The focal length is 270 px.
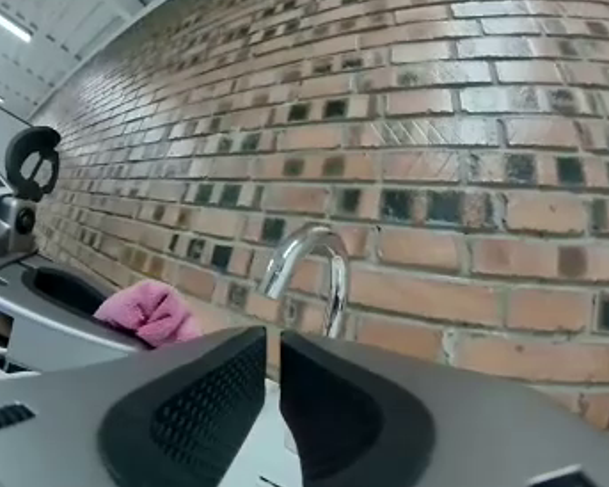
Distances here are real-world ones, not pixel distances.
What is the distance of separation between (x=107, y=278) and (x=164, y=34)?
3.686 feet

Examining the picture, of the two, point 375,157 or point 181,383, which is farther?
point 375,157

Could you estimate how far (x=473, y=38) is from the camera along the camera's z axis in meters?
0.370

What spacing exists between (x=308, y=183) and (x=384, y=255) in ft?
0.574

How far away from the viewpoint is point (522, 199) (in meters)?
0.313

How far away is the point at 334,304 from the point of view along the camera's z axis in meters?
0.311

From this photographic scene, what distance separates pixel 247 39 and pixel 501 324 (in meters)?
0.860

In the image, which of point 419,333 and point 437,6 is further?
point 437,6

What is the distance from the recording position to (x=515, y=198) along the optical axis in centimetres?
31.8

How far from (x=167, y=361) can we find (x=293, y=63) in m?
0.636

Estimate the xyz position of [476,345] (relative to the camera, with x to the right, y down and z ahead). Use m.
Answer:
(0.217, 0.134, 0.310)

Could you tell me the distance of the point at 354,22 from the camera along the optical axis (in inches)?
19.06

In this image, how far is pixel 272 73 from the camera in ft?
1.787

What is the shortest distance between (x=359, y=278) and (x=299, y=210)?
0.149m

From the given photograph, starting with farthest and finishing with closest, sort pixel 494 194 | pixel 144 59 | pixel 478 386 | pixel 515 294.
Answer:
1. pixel 144 59
2. pixel 494 194
3. pixel 515 294
4. pixel 478 386

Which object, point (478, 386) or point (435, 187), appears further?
point (435, 187)

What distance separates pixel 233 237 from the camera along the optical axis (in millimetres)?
488

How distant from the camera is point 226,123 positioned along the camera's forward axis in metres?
0.567

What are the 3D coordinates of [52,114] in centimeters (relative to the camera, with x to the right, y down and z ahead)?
(-228.1, -108.6, 162.8)

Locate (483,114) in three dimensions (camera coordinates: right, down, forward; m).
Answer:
(0.286, -0.189, 0.350)

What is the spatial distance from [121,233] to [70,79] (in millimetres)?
2588

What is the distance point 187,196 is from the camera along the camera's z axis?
563mm

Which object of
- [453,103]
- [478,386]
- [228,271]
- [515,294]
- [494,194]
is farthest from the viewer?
[228,271]
